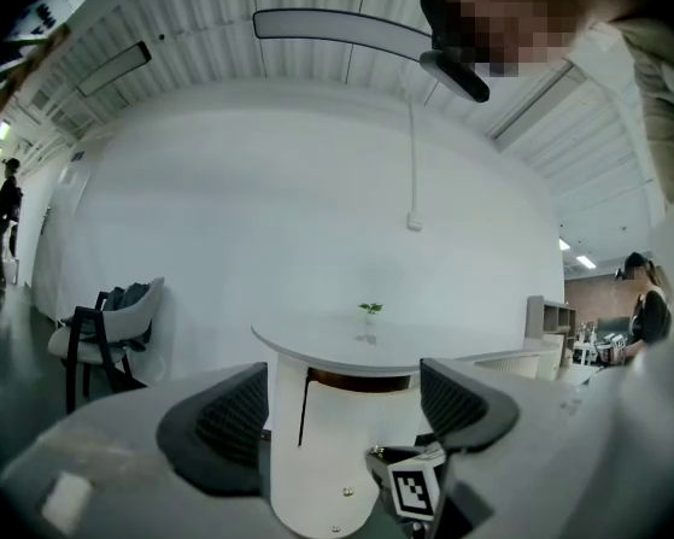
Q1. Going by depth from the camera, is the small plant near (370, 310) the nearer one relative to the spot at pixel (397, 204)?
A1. yes

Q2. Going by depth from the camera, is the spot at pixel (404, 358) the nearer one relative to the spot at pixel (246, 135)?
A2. yes

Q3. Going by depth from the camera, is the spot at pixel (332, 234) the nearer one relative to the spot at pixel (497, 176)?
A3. yes

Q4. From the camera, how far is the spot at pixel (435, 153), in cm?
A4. Around 107.0 cm.

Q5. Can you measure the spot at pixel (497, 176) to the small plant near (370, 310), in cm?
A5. I get 159.4 cm.

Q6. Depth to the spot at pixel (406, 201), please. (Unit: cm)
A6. I'd estimate 97.8 cm.

